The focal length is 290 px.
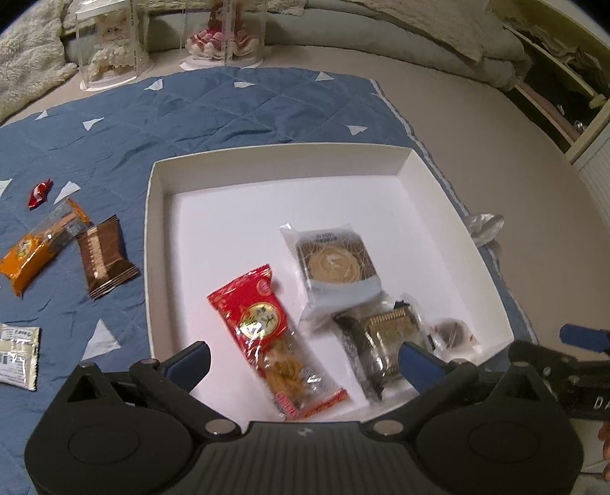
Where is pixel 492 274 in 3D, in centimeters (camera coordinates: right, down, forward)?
(25.4, -0.6, 32.4)

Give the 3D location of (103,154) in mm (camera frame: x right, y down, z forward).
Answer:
(-283, -175, 299)

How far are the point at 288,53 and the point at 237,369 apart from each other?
0.77 metres

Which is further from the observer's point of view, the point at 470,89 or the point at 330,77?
the point at 470,89

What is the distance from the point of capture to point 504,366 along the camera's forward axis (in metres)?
0.27

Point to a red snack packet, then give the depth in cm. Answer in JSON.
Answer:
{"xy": [263, 324], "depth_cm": 21.4}

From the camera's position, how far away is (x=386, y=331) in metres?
0.23

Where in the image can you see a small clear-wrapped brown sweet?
[453, 335]

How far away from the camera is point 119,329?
0.713 feet

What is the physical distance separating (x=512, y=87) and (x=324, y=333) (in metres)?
1.47

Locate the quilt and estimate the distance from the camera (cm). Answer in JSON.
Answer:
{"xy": [228, 110], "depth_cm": 37.2}

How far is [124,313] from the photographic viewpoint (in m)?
0.23

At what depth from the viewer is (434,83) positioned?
678 mm

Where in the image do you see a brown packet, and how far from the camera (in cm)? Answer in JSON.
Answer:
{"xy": [104, 261], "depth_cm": 23.0}

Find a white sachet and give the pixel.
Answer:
(16, 354)

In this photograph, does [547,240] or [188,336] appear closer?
[188,336]

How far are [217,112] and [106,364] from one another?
371 millimetres

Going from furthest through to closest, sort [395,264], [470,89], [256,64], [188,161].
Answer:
1. [470,89]
2. [256,64]
3. [395,264]
4. [188,161]

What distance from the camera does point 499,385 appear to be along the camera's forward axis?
0.07 m

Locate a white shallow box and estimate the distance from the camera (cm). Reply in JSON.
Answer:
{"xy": [152, 213], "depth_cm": 23.2}

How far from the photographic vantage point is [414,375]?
0.12m

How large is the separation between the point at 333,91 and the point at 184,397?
1.824ft

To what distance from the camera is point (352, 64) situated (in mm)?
609
